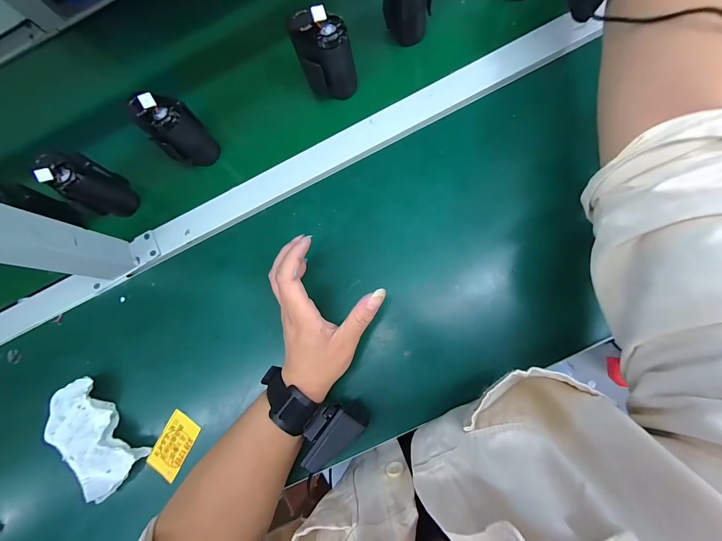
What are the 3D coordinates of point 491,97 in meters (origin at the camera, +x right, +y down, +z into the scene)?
(0.154, -0.205, 0.361)

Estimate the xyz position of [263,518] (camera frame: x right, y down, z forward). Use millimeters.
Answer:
(-93, 237, 291)

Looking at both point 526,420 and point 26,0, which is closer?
point 526,420

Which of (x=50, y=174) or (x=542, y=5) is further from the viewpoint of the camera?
(x=542, y=5)

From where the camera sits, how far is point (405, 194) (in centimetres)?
35.4

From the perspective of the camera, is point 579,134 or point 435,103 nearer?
point 579,134

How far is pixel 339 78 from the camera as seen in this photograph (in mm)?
360

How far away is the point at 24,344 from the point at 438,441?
526 mm

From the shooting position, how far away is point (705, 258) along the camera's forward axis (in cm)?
15.9

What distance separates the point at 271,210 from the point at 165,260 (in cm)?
14.8

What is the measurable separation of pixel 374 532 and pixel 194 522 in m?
0.155

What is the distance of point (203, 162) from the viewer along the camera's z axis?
40.1cm

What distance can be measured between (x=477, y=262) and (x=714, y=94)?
0.674ft

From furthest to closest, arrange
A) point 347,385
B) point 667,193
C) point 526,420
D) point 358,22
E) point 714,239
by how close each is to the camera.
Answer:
point 358,22
point 347,385
point 526,420
point 667,193
point 714,239

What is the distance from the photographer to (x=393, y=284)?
1.145 feet

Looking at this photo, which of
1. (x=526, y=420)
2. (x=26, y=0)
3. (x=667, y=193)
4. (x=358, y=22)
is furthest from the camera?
(x=358, y=22)

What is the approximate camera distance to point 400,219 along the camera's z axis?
1.156 feet

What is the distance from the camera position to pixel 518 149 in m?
0.342

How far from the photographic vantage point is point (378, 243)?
35.1 cm

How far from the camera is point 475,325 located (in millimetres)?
342

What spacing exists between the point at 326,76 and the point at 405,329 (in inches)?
12.10

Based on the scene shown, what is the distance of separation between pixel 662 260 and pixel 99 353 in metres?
0.550

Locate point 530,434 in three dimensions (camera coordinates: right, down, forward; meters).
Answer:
(0.114, 0.110, 0.204)
